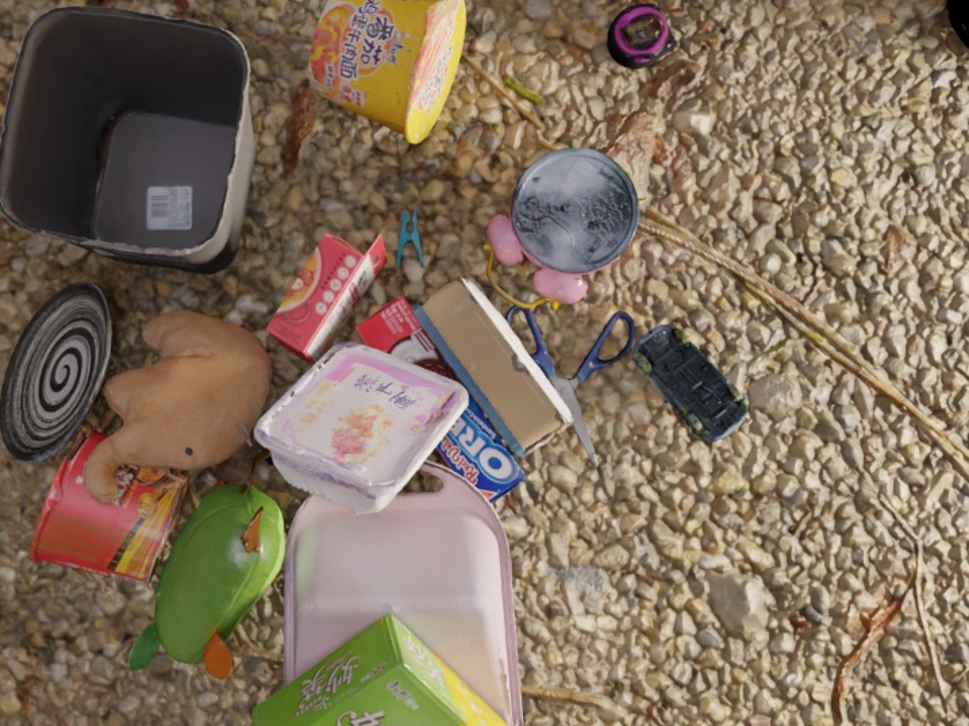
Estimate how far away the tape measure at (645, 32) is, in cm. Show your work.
Opposite edges: (607, 39), (675, 39)
Real size: about 6.5 cm
Size in pixels = 675 - 607 = 68 px
Focal length: about 1240 px
Depth = focal length * real size / size in pixels = 1240 * 6.5 / 68 = 118.5 cm
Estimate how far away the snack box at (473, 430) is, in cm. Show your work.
Opposite edges: (379, 308), (503, 496)
Real size: about 20.9 cm
Size in pixels = sqrt((503 - 379)^2 + (496 - 308)^2) = 225 px
Depth = focal length * real size / size in pixels = 1240 * 20.9 / 225 = 115.2 cm
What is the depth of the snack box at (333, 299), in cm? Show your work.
Opposite edges: (378, 235), (296, 355)
Real size: about 13.4 cm
Size in pixels = sqrt((378 - 296)^2 + (355 - 235)^2) = 145 px
Depth = focal length * real size / size in pixels = 1240 * 13.4 / 145 = 114.6 cm
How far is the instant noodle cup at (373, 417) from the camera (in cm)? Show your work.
Opposite edges: (412, 363), (305, 492)
Real size: about 14.5 cm
Size in pixels = sqrt((412 - 305)^2 + (492 - 363)^2) = 168 px
Depth = focal length * real size / size in pixels = 1240 * 14.5 / 168 = 107.0 cm
